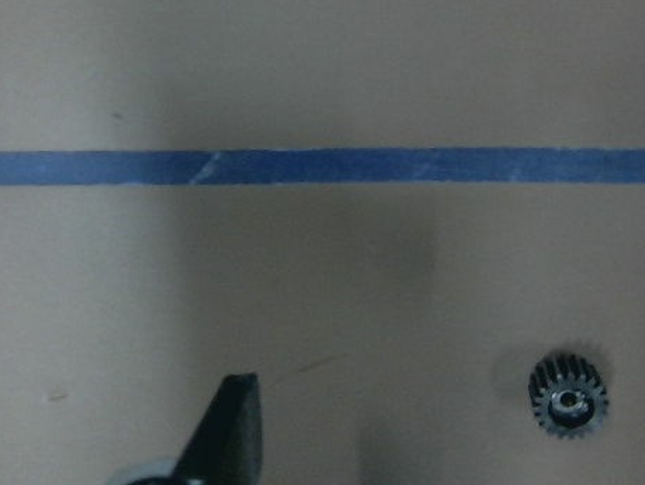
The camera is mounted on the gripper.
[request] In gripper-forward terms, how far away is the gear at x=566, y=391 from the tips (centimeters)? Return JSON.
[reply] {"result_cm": 2.9}
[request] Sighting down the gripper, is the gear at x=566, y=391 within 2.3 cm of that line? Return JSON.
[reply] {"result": false}
